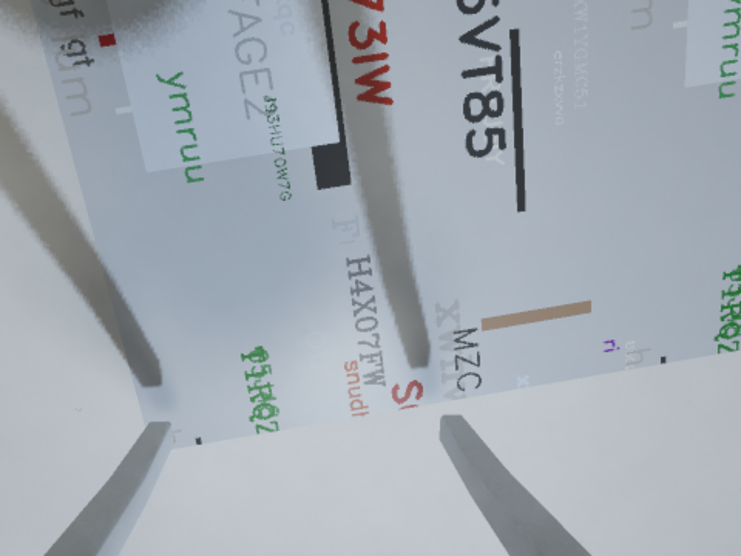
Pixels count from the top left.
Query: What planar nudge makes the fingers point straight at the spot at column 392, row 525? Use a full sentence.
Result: Depth aside, aligning with the spot at column 392, row 525 needs a move of 3.2 cm to the right and 5.0 cm down.
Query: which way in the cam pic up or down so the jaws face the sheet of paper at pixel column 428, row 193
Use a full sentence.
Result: The gripper, to aim squarely at the sheet of paper at pixel column 428, row 193, must move in the image up.
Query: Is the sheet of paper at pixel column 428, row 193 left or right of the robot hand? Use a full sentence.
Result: The lateral correction needed for the sheet of paper at pixel column 428, row 193 is to the right.
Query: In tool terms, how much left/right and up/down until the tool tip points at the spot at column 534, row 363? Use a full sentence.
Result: To point right at the spot at column 534, row 363, I need to shift 7.9 cm to the right and 1.4 cm up.
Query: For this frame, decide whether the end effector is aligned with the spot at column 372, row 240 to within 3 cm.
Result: nope
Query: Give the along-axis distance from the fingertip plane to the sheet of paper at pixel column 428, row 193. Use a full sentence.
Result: Moving straight along its axis, the tool tip reaches the level of the sheet of paper at pixel column 428, row 193 after 1.6 cm.
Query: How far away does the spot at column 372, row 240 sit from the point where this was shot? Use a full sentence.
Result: The camera sees the spot at column 372, row 240 at a depth of 13.8 cm.
